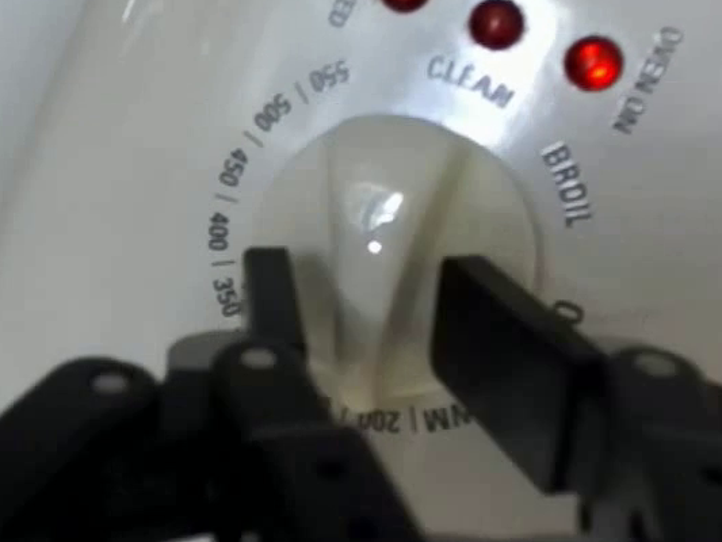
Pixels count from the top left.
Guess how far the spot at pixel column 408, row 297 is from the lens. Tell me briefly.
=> About 0.181 m.
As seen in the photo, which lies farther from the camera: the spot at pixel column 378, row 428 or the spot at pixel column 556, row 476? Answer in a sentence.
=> The spot at pixel column 378, row 428 is further away.
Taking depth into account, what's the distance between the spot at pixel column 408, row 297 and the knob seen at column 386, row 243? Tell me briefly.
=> Roughly 0.011 m in a straight line.
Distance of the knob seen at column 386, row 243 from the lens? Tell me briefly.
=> Approximately 0.179 m.
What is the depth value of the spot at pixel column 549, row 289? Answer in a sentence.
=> The depth is 0.184 m.
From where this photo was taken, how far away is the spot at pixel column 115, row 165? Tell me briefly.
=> Roughly 0.197 m.
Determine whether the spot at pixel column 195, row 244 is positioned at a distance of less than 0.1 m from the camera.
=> No.
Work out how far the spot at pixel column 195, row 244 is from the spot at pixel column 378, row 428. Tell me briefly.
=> Looks like 0.050 m.
